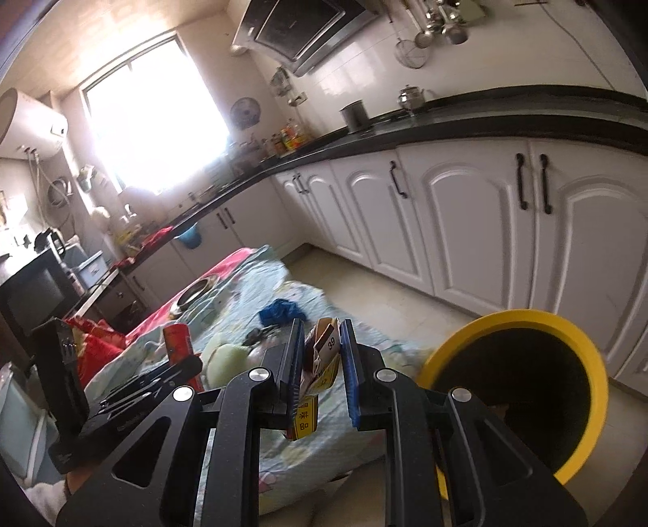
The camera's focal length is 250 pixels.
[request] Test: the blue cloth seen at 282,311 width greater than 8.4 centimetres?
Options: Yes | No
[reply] No
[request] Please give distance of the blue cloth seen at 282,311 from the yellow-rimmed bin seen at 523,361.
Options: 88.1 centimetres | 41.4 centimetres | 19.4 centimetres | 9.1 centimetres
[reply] 41.4 centimetres
